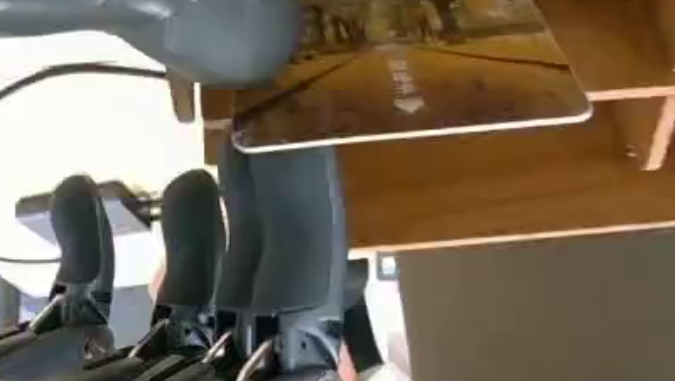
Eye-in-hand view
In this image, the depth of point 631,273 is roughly 31.5 cm.
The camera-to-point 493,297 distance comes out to 31.2 cm.
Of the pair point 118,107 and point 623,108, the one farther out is point 118,107.
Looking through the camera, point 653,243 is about 32.4 cm away.
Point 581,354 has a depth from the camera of 28.9 cm.
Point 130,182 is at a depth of 46.3 cm.
